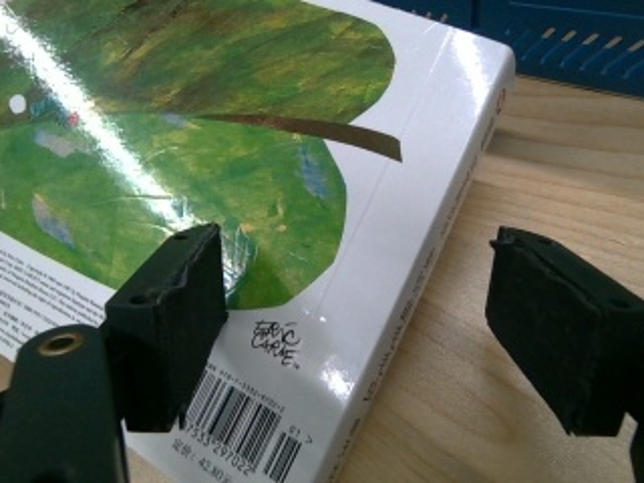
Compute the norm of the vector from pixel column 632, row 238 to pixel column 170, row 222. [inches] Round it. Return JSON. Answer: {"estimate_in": 5}
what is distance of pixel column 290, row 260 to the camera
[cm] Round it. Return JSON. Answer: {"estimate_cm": 9}
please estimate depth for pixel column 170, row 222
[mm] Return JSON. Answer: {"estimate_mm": 101}
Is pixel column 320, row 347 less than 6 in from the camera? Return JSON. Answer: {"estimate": true}
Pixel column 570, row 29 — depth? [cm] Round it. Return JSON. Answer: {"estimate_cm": 14}
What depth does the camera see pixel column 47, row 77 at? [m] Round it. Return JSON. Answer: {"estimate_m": 0.12}
